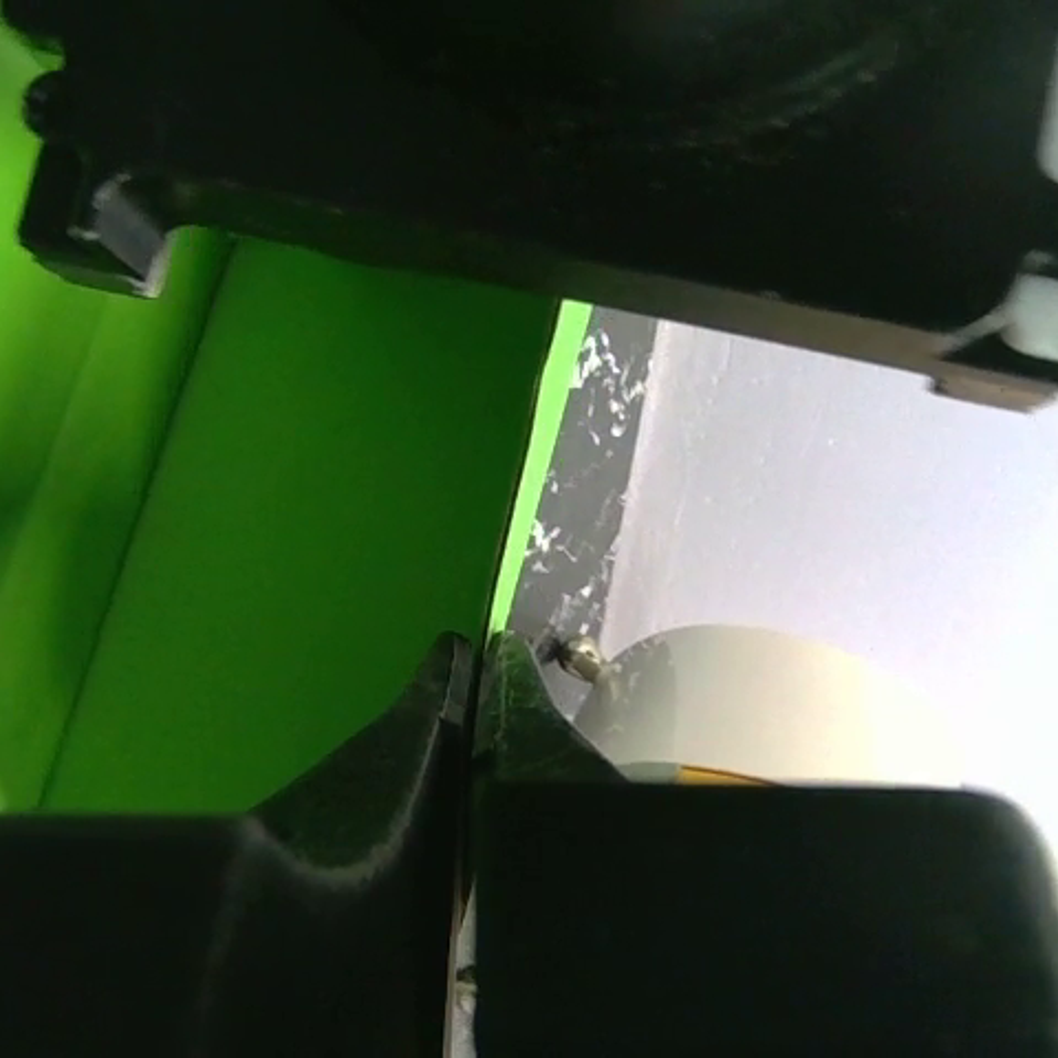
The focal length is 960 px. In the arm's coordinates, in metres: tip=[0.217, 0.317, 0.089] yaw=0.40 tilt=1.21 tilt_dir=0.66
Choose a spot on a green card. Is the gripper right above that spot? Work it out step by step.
Green card: at (318, 510)
Going straight down, the gripper lands at: (78, 546)
Gap right in the image: about 0.018 m
Gap up in the image: about 0.005 m
Image right, in the arm's axes = (cos(yaw), sin(yaw)) = (cos(0.40), sin(0.40)) = (0.921, 0.389)
Image up, in the arm's axes = (-sin(yaw), cos(yaw)) = (-0.389, 0.921)
Move = gap right * image right + gap up * image up = 0.018 * (0.921, 0.389) + 0.005 * (-0.389, 0.921) = (0.015, 0.012) m
Goal = tip + move = (0.217, 0.317) + (0.015, 0.012) = (0.232, 0.329) m
Length of the move = sqrt(0.015^2 + 0.012^2) = 0.019 m
Lined up (within 0.02 m)? 0.019 < 0.02, so yes
